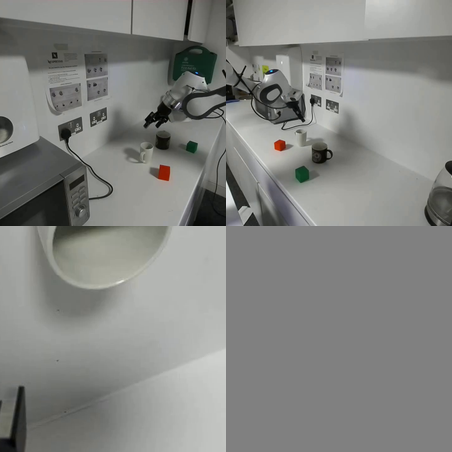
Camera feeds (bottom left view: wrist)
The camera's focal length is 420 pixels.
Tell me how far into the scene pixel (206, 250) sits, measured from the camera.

About 40.4 centimetres from the camera.

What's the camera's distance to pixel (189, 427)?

Somewhere near 49.7 centimetres.

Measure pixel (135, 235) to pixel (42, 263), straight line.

11.5 centimetres or so.

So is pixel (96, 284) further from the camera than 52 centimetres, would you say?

No

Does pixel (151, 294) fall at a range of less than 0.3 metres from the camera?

No

